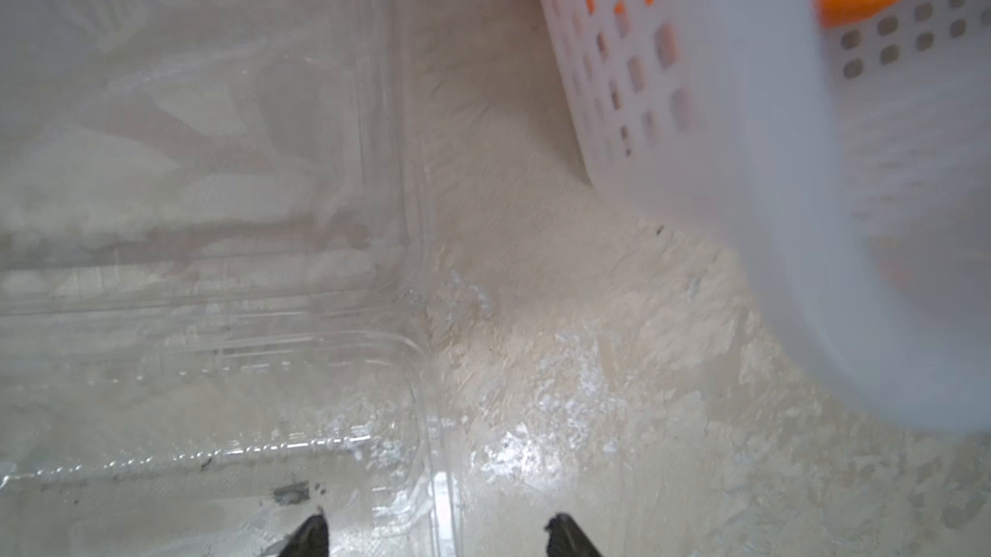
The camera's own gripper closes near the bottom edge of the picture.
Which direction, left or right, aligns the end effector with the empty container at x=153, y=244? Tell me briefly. The empty container at x=153, y=244 lies to the gripper's left.
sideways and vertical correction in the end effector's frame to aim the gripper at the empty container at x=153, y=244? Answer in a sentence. Move the gripper 9.8 centimeters to the left and 4.9 centimeters up.
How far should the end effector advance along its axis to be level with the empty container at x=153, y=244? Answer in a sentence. The empty container at x=153, y=244 lies ahead of the gripper tips, along the gripper axis, by 6.8 centimeters.
